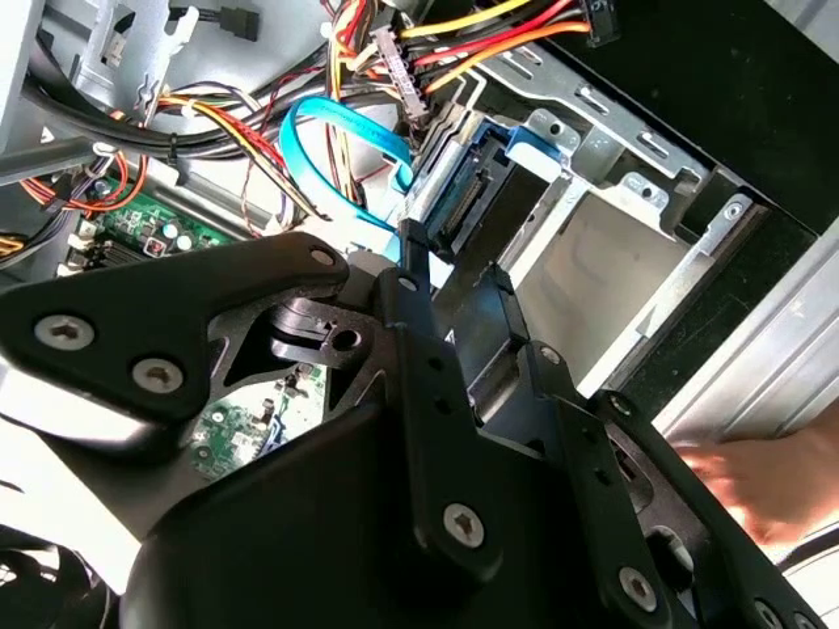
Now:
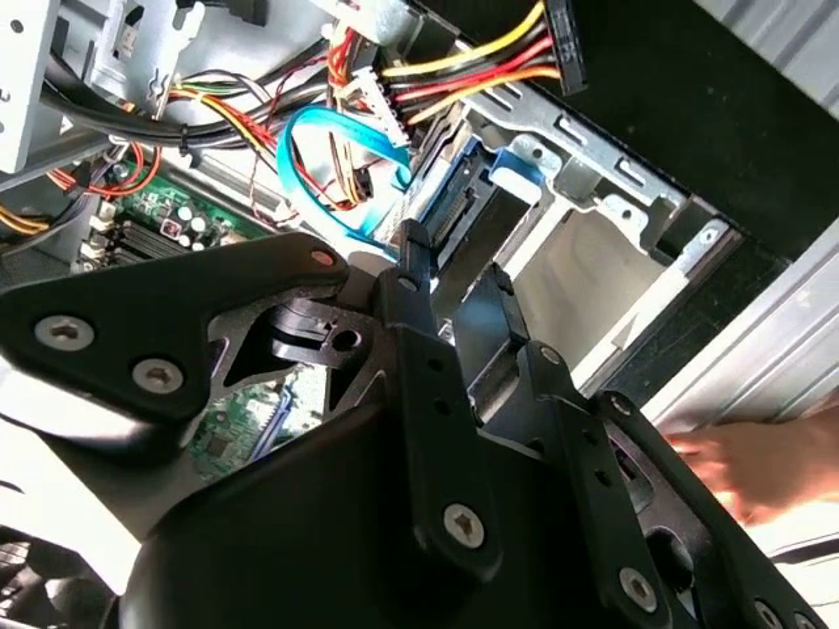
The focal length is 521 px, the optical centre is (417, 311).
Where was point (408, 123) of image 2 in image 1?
[425, 91]
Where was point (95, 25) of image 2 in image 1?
[81, 39]
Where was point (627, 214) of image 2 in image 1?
[646, 192]
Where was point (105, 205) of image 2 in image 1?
[85, 224]
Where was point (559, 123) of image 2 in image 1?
[580, 92]
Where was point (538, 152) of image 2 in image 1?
[555, 128]
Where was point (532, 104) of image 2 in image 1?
[553, 71]
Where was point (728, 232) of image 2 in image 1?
[752, 207]
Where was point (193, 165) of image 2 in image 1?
[179, 183]
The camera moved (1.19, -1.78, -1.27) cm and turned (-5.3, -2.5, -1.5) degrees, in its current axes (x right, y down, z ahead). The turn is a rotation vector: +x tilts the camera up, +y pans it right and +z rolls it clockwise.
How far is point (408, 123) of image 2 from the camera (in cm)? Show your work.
Same point in image 1: (425, 91)
Lens distortion: small
With the camera's turn undone = (425, 91) rotated by (5.3, 2.5, 1.5) degrees = (455, 32)
Parallax in y = 32 - 123 = -91 px
Pixels from centre = 32 - 311 = -279 px
Depth = (focal length · move down - pixels from centre · move ahead) / parallax = (521 · (-1.78) - (-279) · (-1.27)) / (-91) = (-927.38 - 354.33) / (-91) = -1281.71 / (-91) = 14.1 cm
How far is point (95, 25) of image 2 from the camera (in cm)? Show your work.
Same point in image 1: (81, 39)
Lens distortion: small
With the camera's turn undone = (81, 39) rotated by (5.3, 2.5, 1.5) degrees = (103, -26)
Parallax in y = -26 - 25 = -51 px
Pixels from centre = -26 - 311 = -337 px
Depth = (focal length · move down - pixels from centre · move ahead) / parallax = (521 · (-1.78) - (-337) · (-1.27)) / (-51) = (-927.38 - 427.99) / (-51) = -1355.37 / (-51) = 26.6 cm
